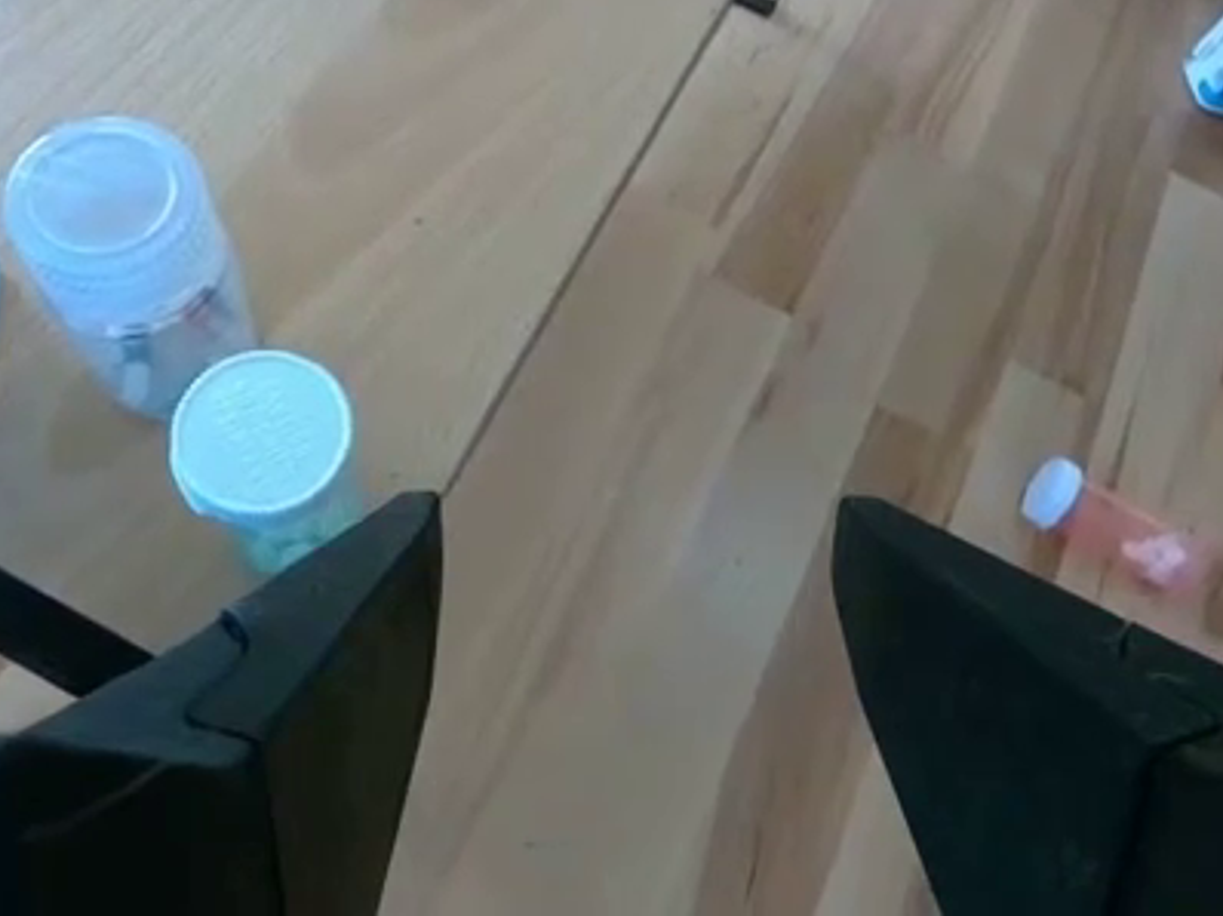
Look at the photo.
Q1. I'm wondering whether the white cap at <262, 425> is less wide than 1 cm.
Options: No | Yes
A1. No

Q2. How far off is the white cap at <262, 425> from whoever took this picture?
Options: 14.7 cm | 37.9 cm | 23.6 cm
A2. 14.7 cm

